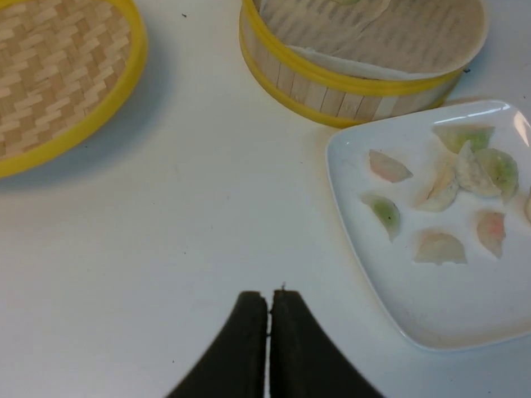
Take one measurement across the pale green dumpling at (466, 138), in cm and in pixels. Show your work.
True size ≈ 5.4 cm
Edge pixels: (440, 139), (490, 138)
Size in pixels = √((490 - 440)² + (139 - 138)²) = 50 px
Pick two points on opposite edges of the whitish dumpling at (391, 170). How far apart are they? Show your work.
True size ≈ 4.3 cm
Edge pixels: (369, 159), (408, 178)
Size in pixels = √((408 - 369)² + (178 - 159)²) = 43 px
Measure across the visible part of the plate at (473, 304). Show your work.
True size ≈ 23.9 cm
Edge pixels: (429, 110), (516, 337)
Size in pixels = √((516 - 429)² + (337 - 110)²) = 243 px
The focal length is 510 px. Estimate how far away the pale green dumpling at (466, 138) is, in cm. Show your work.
Distance = focal length × true size / size in pixels = 510 × 5.4 / 50 = 55.1 cm
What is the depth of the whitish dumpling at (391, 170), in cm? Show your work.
Distance = focal length × true size / size in pixels = 510 × 4.3 / 43 = 51.0 cm
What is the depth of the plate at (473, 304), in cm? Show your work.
Distance = focal length × true size / size in pixels = 510 × 23.9 / 243 = 50.2 cm
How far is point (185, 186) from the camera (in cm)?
49.3
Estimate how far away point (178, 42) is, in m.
0.580
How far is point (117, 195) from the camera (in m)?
0.482
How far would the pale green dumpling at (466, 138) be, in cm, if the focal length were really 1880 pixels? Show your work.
Distance = focal length × true size / size in pixels = 1880 × 5.4 / 50 = 203.0 cm
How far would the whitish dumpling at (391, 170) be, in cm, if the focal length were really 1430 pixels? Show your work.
Distance = focal length × true size / size in pixels = 1430 × 4.3 / 43 = 143.0 cm
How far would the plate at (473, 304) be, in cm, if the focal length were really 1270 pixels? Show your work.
Distance = focal length × true size / size in pixels = 1270 × 23.9 / 243 = 124.9 cm
